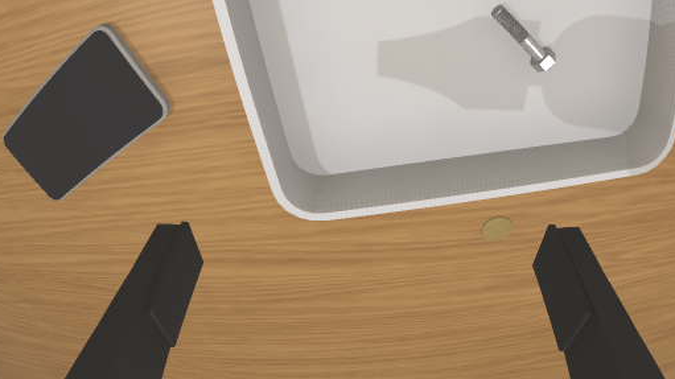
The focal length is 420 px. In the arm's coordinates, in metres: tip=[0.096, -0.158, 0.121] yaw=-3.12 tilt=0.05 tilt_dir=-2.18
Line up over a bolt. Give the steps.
Bolt: at (525, 40)
Where the gripper would land: (361, 65)
Gap right in the image ~ 0.082 m
Gap up in the image ~ 0.019 m
Image right, in the arm's axes = (cos(yaw), sin(yaw)) = (cos(-3.12), sin(-3.12)) = (-1.000, -0.022)
Image up, in the arm's axes = (-sin(yaw), cos(yaw)) = (0.022, -1.000)
Move = gap right * image right + gap up * image up = 0.082 * (-1.000, -0.022) + 0.019 * (0.022, -1.000) = (-0.082, -0.021) m
Goal = tip + move = (0.096, -0.158) + (-0.082, -0.021) = (0.014, -0.179) m
Length of the move = sqrt((-0.082)**2 + (-0.021)**2) = 0.085 m
Lined up before moving (within 0.02 m)? 0.085 >= 0.02, so no
